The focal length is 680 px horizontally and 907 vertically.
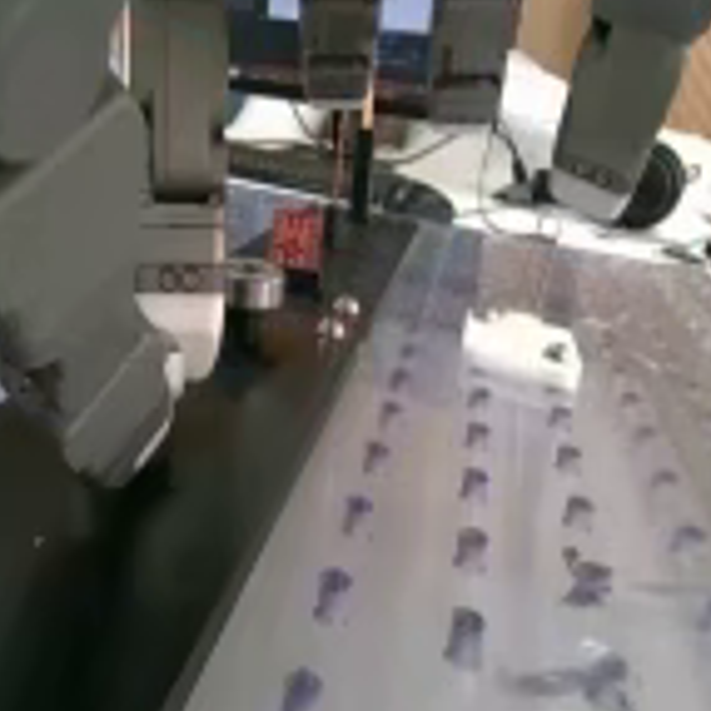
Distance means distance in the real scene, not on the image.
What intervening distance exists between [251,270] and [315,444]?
0.184 feet

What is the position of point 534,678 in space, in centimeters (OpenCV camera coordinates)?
(3.0, 4.1, 11.9)

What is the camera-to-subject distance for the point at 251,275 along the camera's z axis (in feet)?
0.66

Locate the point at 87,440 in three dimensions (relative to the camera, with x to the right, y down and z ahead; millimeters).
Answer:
(-39, 9, 97)

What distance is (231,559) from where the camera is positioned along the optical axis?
0.12m

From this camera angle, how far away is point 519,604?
0.13m

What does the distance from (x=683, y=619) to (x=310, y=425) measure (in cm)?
8.5

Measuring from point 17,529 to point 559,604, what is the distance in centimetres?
10.2

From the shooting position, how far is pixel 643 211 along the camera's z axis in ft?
3.20

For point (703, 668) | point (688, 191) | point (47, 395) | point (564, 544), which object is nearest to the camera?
point (47, 395)

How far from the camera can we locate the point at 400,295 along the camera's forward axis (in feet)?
0.97

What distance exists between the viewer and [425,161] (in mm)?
1173

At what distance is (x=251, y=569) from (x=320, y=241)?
0.481 ft

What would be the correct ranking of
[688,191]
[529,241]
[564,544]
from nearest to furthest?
1. [564,544]
2. [529,241]
3. [688,191]

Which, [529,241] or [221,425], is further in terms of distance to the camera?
[529,241]

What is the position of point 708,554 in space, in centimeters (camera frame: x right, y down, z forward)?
(7.9, 3.4, 16.1)

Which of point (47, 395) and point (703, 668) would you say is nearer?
point (47, 395)

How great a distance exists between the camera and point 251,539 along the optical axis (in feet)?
0.42

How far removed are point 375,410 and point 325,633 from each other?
0.08m

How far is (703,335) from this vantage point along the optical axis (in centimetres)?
31.4

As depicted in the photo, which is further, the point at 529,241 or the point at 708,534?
the point at 529,241

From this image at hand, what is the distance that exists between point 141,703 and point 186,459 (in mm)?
58

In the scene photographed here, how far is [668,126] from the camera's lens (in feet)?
7.88
